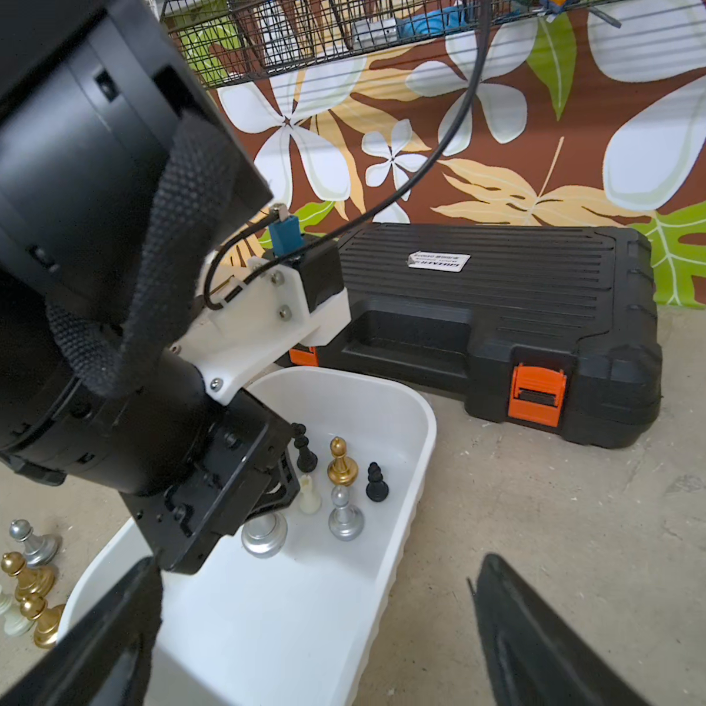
| vertical error from the gripper axis to the cream pawn at x=1, y=605, wrist view (millimetres) | 173 down |
| the silver pawn at x=32, y=545 lateral offset relative to the gripper (millimetres) | 226 to the left |
| required lateral move for the cream pawn at x=1, y=605 | left |
| forward gap from the gripper tips along the gripper's pointing direction to the cream pawn at x=1, y=605 (millimetres) | 103 |
